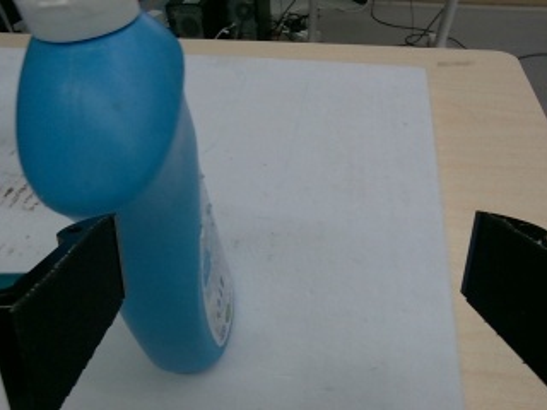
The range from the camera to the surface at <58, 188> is 9.9 cm.
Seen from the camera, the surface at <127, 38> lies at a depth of 10.5 cm.
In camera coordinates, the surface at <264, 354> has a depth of 21.4 cm.
